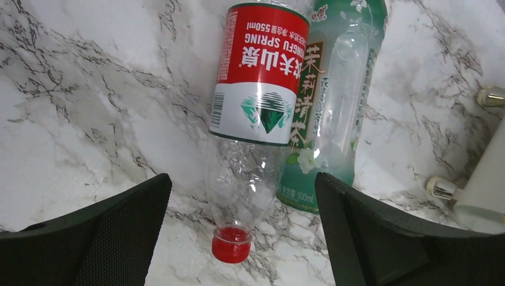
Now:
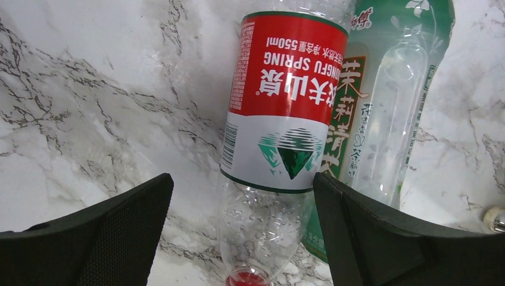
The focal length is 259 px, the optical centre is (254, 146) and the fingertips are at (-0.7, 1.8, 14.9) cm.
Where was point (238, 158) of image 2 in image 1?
[224, 118]
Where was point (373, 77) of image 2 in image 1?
[329, 57]
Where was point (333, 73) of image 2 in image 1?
[298, 52]
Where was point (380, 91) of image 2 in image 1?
[334, 67]
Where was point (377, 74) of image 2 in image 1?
[332, 54]
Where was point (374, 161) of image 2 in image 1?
[332, 123]
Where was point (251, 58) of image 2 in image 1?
[234, 39]
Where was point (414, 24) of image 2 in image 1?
[357, 17]
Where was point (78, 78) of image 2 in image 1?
[87, 56]
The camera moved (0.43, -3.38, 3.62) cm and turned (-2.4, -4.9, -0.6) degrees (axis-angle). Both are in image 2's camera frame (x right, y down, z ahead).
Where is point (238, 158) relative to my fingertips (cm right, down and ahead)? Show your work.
Match in image 1: (224, 118)
Lens distortion: small
With the camera's turn undone = (224, 118) rotated by (2.4, 4.9, 0.6) degrees = (247, 107)
Disparity in y = 107 - 158 = -51 px
Pixels from centre = 107 - 146 = -39 px
Depth = (focal length * move down - pixels from centre * move ahead) / disparity = (259 * (-3.38) - (-39) * 3.62) / (-51) = (-875.42 - (-141.18)) / (-51) = -734.24 / (-51) = 14.4 cm
Right of the camera = (x - centre x) * depth / focal length = (238 - 254) * 14.4 / 259 = -0.9 cm
Down from the camera = (y - centre y) * depth / focal length = (158 - 146) * 14.4 / 259 = 0.7 cm
Offset = (right, down, depth) - fingertips = (-0.9, 0.7, 14.4) - (-0.7, 1.8, 14.9) = (-0.2, -1.1, -0.5) cm
Between the fingers? maybe
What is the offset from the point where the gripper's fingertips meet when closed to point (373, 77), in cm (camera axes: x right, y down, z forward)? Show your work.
Match in image 1: (329, 57)
Lens distortion: small
With the camera's turn undone = (329, 57) rotated by (2.4, 4.9, 0.6) degrees = (356, 43)
Disparity in y = 43 - 77 = -34 px
Pixels from centre = 43 - 146 = -103 px
Depth = (focal length * move down - pixels from centre * move ahead) / disparity = (259 * (-3.38) - (-103) * 3.62) / (-34) = (-875.42 - (-372.86)) / (-34) = -502.56 / (-34) = 14.8 cm
Right of the camera = (x - centre x) * depth / focal length = (373 - 254) * 14.8 / 259 = 6.8 cm
Down from the camera = (y - centre y) * depth / focal length = (77 - 146) * 14.8 / 259 = -3.9 cm
Offset = (right, down, depth) - fingertips = (6.8, -3.9, 14.8) - (-0.7, 1.8, 14.9) = (7.5, -5.7, -0.1) cm
Between the fingers? no
